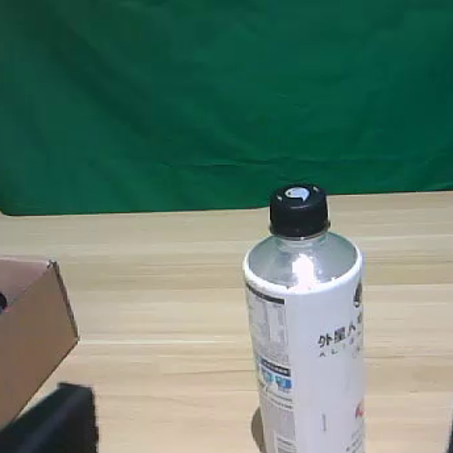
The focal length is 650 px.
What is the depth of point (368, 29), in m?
0.642
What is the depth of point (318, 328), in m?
0.338
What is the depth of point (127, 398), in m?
0.493
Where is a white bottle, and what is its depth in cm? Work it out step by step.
Location: (307, 349)
Edge pixels: (251, 336), (363, 335)
Size in pixels = √((363 − 251)² + (336 − 335)²) = 112 px
Actual size ≈ 6.2 cm
Distance = focal length × actual size / size in pixels = 650 × 6.2 / 112 = 36.0 cm
